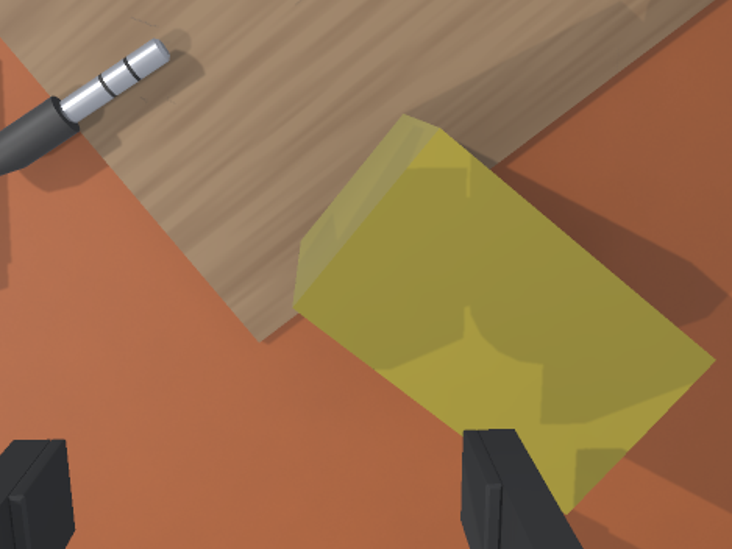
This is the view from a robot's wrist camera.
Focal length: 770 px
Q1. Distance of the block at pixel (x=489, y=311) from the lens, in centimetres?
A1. 14.8 centimetres.

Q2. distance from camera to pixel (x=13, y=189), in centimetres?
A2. 20.1 centimetres.

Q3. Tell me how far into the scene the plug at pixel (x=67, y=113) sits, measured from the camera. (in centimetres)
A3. 18.7 centimetres.

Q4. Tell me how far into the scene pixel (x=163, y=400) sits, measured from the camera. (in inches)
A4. 8.6 inches.

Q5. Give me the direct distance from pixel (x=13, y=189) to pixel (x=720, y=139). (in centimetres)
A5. 18.8 centimetres.

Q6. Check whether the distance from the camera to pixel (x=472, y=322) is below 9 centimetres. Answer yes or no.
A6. No.

